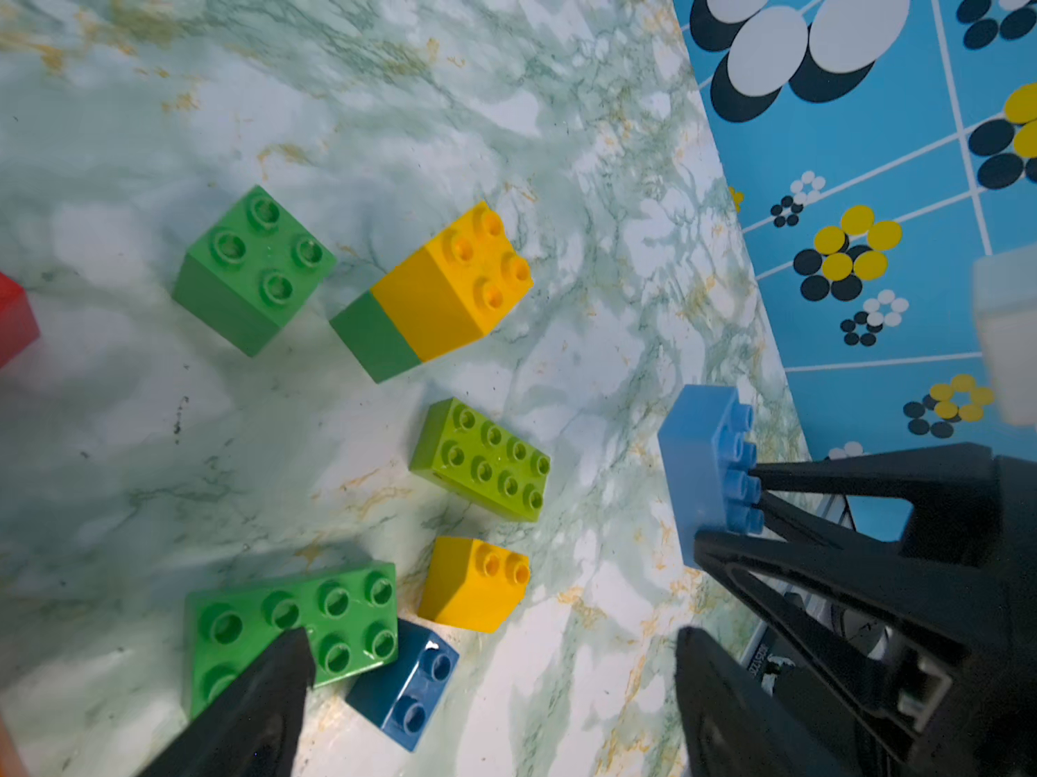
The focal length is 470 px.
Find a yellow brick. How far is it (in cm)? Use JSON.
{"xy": [478, 579], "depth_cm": 18.3}
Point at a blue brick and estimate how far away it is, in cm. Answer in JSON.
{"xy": [709, 457], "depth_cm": 15.5}
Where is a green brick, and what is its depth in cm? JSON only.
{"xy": [473, 457], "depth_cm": 20.5}
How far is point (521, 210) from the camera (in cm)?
28.2
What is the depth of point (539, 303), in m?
0.278
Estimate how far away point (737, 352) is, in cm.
44.3
